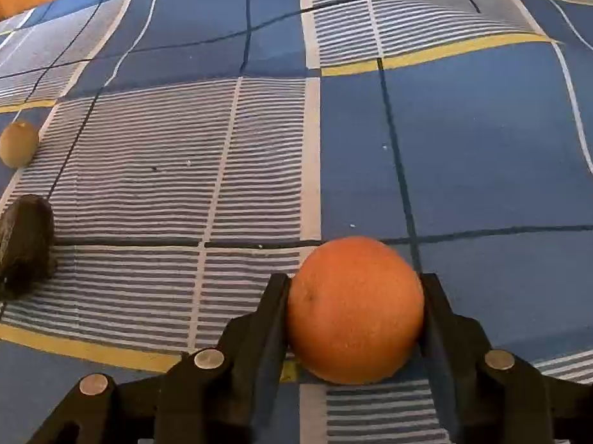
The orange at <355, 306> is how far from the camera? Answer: about 9.2 centimetres
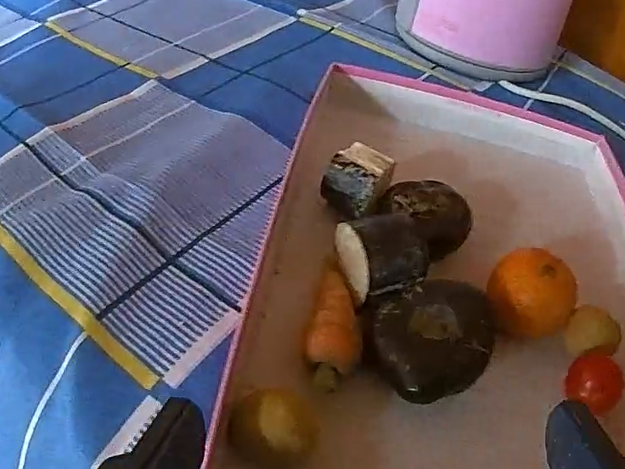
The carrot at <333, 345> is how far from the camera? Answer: about 17.8 centimetres
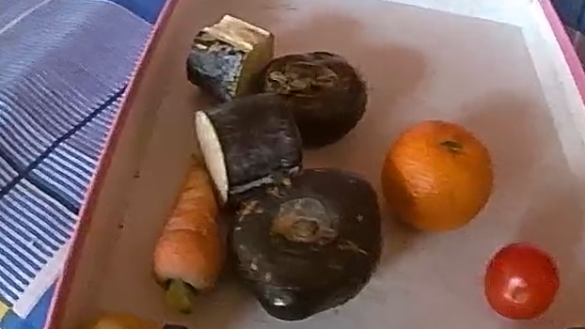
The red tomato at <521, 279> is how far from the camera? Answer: about 17.9 centimetres
